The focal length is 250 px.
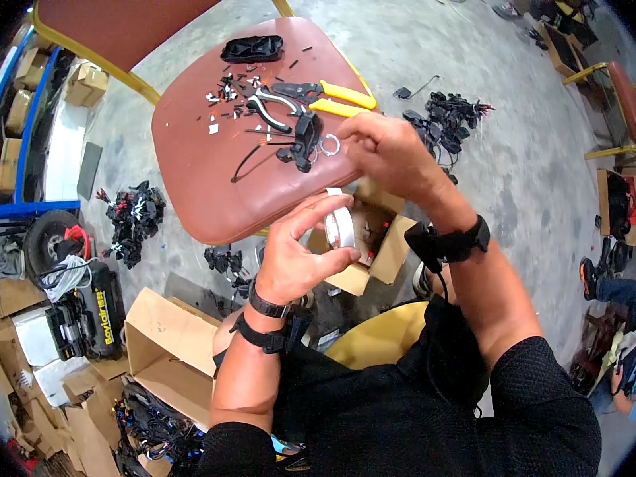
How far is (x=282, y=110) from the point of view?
34.1 cm

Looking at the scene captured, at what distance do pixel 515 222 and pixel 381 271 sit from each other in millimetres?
580

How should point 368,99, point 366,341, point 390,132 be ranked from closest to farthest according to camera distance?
point 390,132
point 368,99
point 366,341

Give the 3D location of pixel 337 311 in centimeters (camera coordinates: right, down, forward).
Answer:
(6.6, 25.0, 81.5)

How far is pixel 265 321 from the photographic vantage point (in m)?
0.27

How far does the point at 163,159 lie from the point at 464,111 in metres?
0.91

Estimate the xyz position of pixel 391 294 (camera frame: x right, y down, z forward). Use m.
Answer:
(0.251, 0.189, 0.791)

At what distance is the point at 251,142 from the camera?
1.128 feet

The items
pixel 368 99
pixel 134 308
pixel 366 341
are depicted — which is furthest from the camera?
pixel 134 308

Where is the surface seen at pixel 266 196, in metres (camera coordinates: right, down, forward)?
(-0.076, -0.062, 0.351)

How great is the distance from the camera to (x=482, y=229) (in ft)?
0.77

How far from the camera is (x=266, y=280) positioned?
265 millimetres

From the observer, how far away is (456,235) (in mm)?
246

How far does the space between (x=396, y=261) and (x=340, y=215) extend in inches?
16.96

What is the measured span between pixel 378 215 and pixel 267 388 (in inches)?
23.75

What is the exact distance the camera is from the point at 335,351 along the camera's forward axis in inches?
22.21

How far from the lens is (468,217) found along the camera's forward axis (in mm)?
235

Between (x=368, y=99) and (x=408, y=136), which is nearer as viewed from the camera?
(x=408, y=136)

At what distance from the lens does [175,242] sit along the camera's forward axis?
872 millimetres

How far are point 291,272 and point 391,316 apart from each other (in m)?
0.41

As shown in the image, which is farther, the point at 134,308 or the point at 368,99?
the point at 134,308

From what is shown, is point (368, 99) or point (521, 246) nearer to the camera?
point (368, 99)

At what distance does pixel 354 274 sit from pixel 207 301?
590 millimetres
